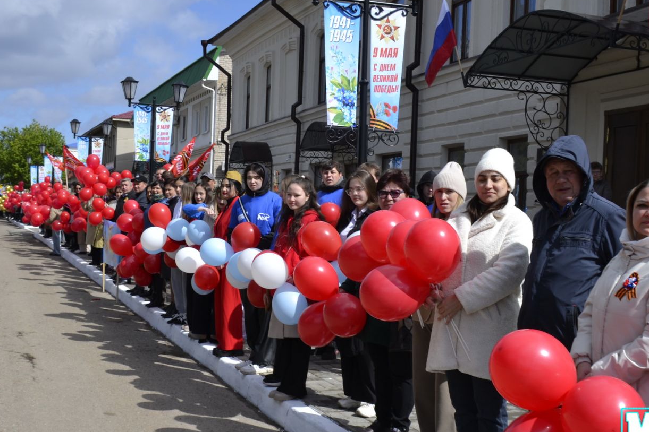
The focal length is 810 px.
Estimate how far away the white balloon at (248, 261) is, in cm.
674.6
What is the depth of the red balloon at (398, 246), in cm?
437.5
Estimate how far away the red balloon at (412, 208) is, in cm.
507.8
